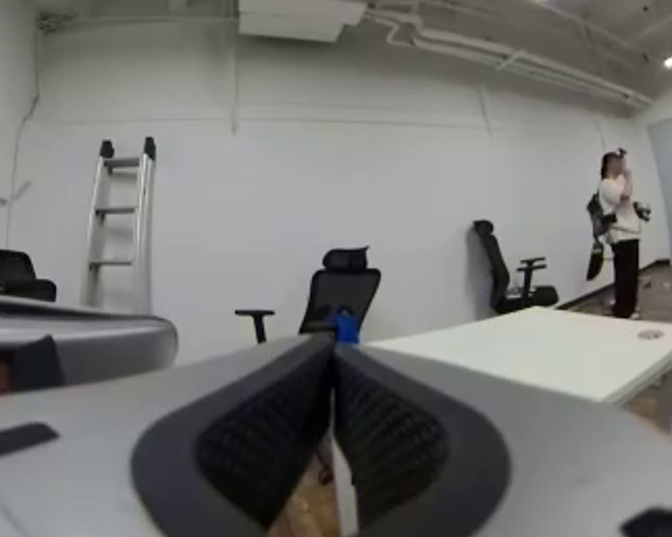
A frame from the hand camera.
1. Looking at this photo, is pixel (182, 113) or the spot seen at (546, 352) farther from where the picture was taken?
pixel (182, 113)
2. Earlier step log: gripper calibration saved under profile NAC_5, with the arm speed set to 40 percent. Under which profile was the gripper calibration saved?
Profile NAC_5
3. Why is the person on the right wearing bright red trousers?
The person's trousers are black, not red.
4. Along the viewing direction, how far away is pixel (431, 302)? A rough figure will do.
approx. 2.8 metres
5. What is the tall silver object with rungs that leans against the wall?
A ladder
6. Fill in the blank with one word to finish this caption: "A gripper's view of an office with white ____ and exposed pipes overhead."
Walls
